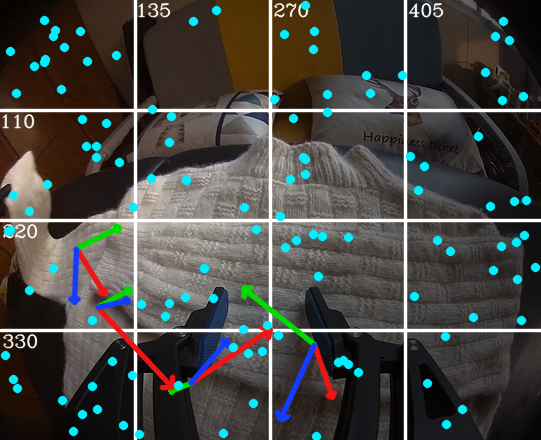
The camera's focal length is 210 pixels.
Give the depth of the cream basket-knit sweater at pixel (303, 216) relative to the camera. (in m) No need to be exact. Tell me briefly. That's 0.16 m.
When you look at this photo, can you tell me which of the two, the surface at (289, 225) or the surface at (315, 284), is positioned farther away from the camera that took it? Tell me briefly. The surface at (289, 225) is the more distant one.
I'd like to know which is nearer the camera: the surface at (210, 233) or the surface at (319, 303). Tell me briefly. I'd say the surface at (319, 303).
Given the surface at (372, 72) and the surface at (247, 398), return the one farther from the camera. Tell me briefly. the surface at (372, 72)
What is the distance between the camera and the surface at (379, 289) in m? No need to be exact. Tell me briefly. 0.12 m.
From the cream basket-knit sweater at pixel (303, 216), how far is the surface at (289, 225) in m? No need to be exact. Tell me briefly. Close to 0.02 m.
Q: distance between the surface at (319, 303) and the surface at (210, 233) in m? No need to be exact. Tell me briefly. It's about 0.10 m.
